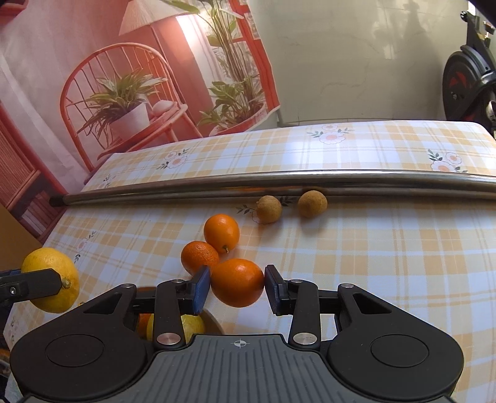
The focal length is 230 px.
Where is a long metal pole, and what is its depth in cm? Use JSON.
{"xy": [343, 182], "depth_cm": 21.3}
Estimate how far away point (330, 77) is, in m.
1.004
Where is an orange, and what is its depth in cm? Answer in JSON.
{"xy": [236, 280], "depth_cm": 12.5}
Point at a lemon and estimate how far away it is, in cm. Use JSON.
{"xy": [43, 258], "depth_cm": 12.4}
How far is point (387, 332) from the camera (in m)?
0.052
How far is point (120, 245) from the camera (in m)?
0.300
